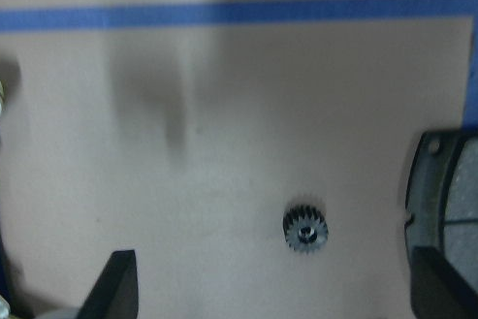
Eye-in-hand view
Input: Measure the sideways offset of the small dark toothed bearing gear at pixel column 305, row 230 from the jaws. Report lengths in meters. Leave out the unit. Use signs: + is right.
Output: 0.022
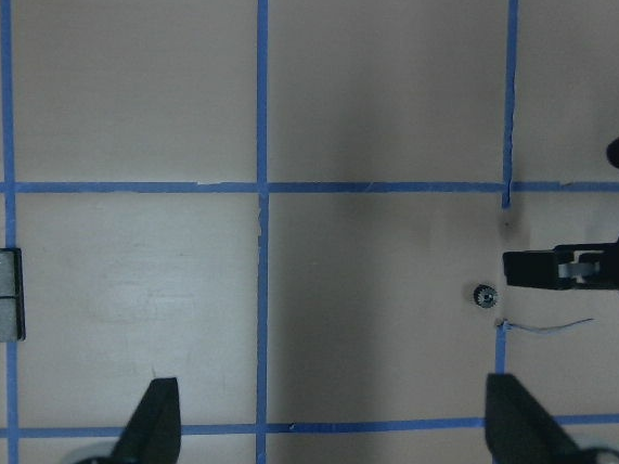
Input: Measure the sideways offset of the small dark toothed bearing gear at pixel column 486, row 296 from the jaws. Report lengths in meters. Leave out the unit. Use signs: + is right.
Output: 0.180
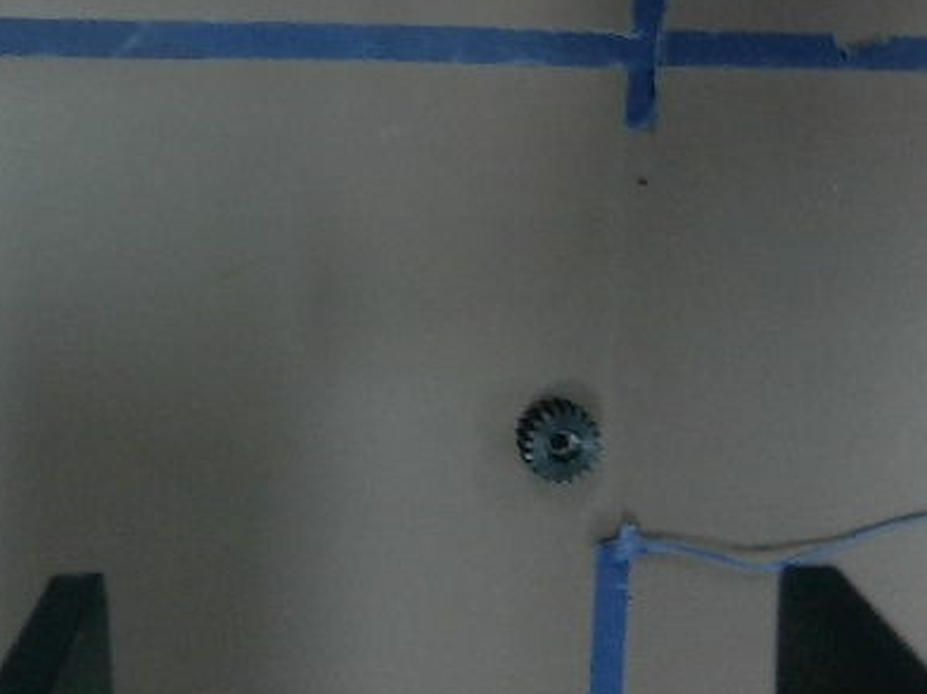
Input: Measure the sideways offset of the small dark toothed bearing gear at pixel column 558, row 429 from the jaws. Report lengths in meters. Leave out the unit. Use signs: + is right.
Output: 0.043
